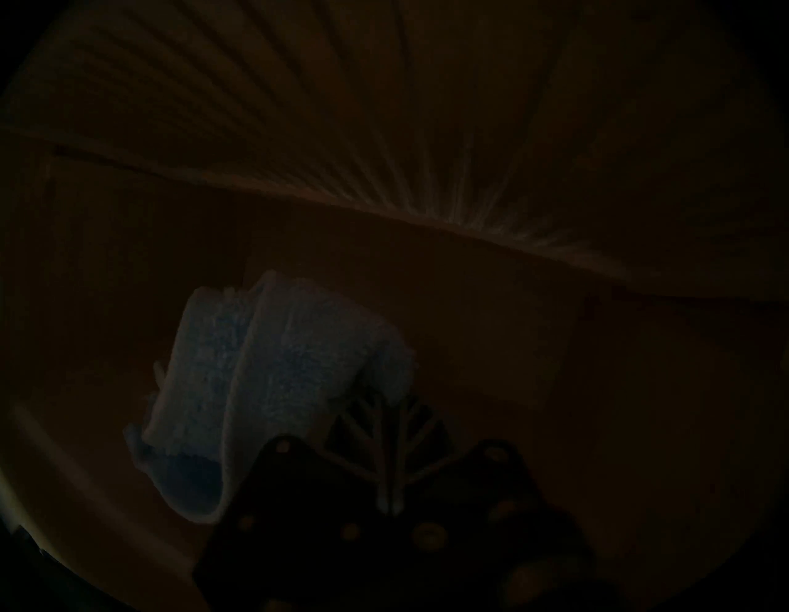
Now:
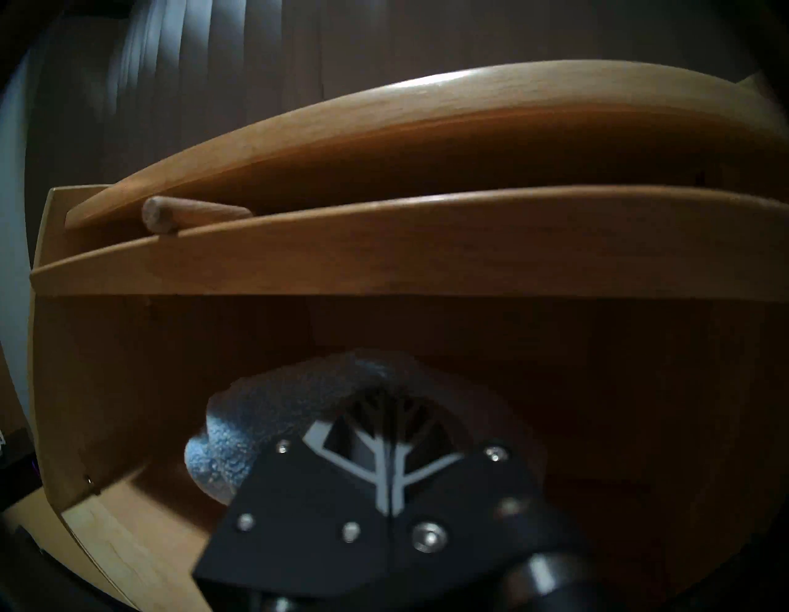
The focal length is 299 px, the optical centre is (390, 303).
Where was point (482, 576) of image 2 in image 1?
on the gripper
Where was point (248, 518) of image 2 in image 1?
on the gripper
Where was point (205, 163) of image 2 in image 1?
moved
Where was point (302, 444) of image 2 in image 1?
on the gripper
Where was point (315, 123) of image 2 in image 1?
moved
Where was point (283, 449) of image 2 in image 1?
on the gripper
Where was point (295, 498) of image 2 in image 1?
on the gripper
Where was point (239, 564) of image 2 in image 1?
on the gripper
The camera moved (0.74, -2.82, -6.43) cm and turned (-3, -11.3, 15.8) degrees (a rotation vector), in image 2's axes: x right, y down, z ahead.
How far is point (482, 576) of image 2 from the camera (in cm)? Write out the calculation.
Match in image 1: it moves with the camera, so can't triangulate
Depth ≈ 3.9 cm
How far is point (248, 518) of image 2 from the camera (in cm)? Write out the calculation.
Match in image 1: it moves with the camera, so can't triangulate
Depth ≈ 5.3 cm
